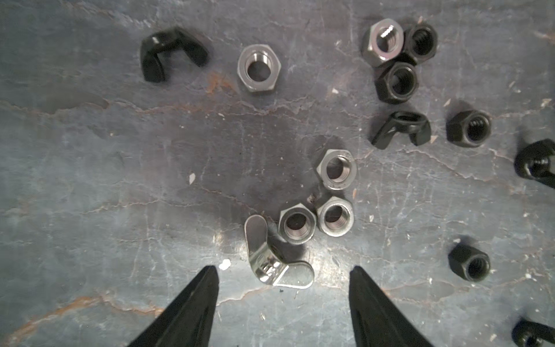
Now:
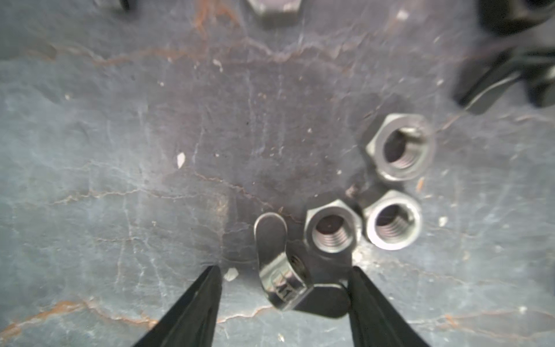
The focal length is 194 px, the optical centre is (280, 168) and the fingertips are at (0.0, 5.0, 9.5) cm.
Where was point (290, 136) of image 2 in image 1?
[269, 162]
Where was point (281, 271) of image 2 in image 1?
[264, 255]
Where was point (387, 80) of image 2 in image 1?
[328, 128]
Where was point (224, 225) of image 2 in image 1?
[221, 225]
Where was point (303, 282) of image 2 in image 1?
[280, 261]
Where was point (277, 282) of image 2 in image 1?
[262, 262]
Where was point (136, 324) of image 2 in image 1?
[144, 314]
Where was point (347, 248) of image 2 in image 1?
[309, 238]
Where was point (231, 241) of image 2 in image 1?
[226, 237]
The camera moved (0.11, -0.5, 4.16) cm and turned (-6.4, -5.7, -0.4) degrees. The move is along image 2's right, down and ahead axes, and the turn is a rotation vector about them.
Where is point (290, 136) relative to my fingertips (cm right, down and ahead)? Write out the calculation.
Same point in image 1: (269, 162)
Lens distortion: small
Without the rotation = (269, 162) rotated by (6.4, 5.7, 0.4) degrees = (288, 140)
Shift in y = 140 - 136 = 4 px, too small to triangulate
Depth ≈ 8.4 cm
Right of the camera = (x - centre x) * depth / focal length = (290 - 280) * 8.4 / 194 = 0.4 cm
Down from the camera = (y - centre y) * depth / focal length = (136 - 168) * 8.4 / 194 = -1.4 cm
Offset = (right, down, depth) - fingertips = (0.4, -1.4, 8.4) - (0.0, 5.0, 9.5) = (0.4, -6.4, -1.1) cm
Would the fingertips close on that exact spot? no
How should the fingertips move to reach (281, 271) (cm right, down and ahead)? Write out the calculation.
Same point in image 1: (264, 255)
Lens distortion: small
Without the rotation = (264, 255) rotated by (6.4, 5.7, 0.4) degrees = (283, 230)
Shift in y = 230 - 271 = -41 px
Pixels from centre = 230 - 168 = 62 px
Depth = (focal length * move down - pixels from centre * move ahead) / shift = (194 * (-0.5) - 62 * 4.16) / (-41) = (-97 - 257.92) / (-41) = -354.92 / (-41) = 8.7 cm
Right of the camera ≈ 0.1 cm
Down from the camera ≈ 4.3 cm
Offset = (right, down, depth) - fingertips = (0.1, 4.3, 8.7) - (0.0, 5.0, 9.5) = (0.1, -0.7, -0.8) cm
Would the fingertips close on that exact spot? maybe
